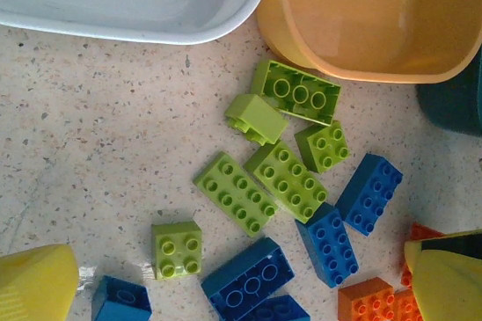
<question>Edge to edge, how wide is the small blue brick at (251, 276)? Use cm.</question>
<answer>The small blue brick at (251, 276) is approximately 3.8 cm in width.</answer>
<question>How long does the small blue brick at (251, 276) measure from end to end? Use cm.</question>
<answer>The object referred to as the small blue brick at (251, 276) is roughly 6.3 cm long.</answer>
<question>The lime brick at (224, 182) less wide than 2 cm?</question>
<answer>No.</answer>
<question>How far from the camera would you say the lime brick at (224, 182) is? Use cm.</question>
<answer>The distance from the camera to the lime brick at (224, 182) is 24.5 cm.</answer>
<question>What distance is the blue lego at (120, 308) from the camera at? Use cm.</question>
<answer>From the viewpoint of this photo, the blue lego at (120, 308) is 20.6 cm away.</answer>
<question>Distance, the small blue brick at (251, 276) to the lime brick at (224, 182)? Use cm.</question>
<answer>Measured point to point, the small blue brick at (251, 276) and the lime brick at (224, 182) are 7.3 cm apart.</answer>
